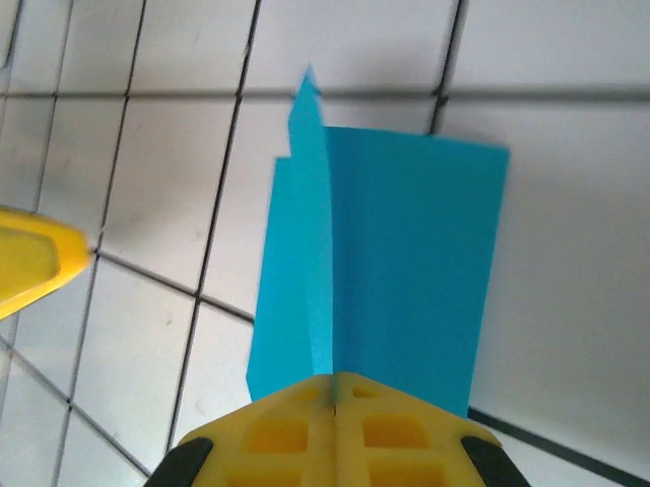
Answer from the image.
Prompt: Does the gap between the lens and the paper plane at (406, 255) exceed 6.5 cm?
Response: Yes

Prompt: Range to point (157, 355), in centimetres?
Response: Roughly 21.1 cm

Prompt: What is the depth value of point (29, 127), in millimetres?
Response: Roughly 321 mm

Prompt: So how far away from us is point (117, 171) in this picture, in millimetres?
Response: Roughly 245 mm

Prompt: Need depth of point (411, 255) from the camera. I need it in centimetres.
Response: Roughly 13.1 cm

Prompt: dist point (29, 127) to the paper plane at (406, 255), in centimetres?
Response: Roughly 34.1 cm

